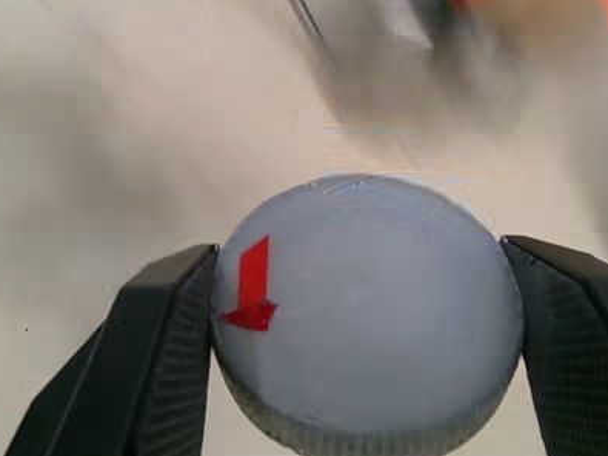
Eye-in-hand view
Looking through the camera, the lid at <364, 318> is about 8 centimeters away.
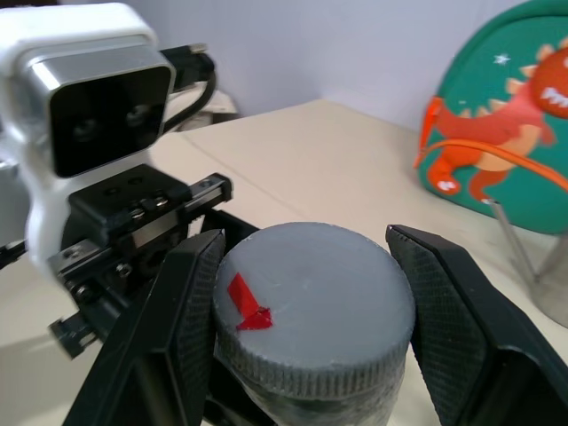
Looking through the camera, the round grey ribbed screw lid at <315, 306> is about 8 centimeters away.
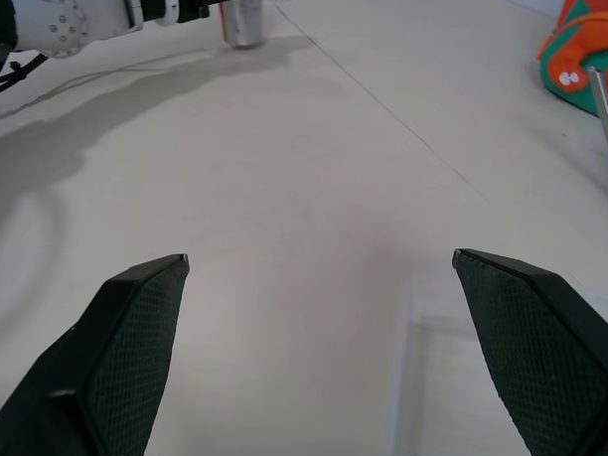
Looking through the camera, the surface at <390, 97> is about 42 centimeters away.
